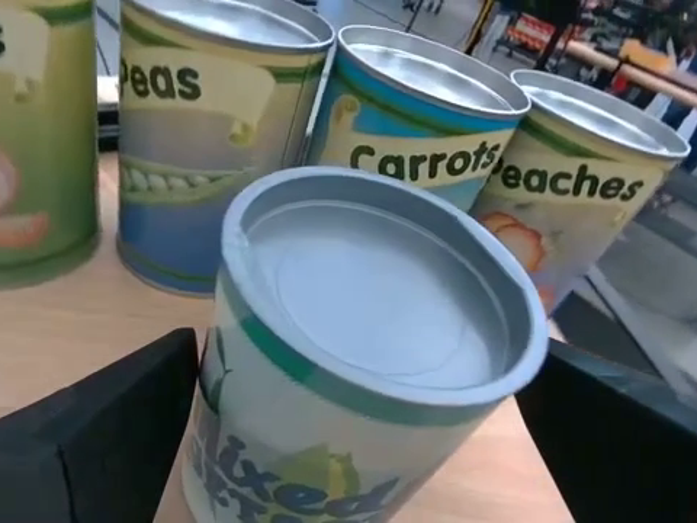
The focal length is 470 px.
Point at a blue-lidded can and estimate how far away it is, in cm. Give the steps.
Position in the image: (423, 109)
Edge pixels: (326, 88), (505, 142)
Span in pixels = √((505 − 326)² + (142 − 88)²) = 187 px
Real span ≈ 5.8 cm
Distance = focal length × real span ÷ span in pixels = 470 × 5.8 ÷ 187 = 14.6 cm
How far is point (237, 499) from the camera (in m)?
0.098
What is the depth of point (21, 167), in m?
0.136
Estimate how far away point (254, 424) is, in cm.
8.6
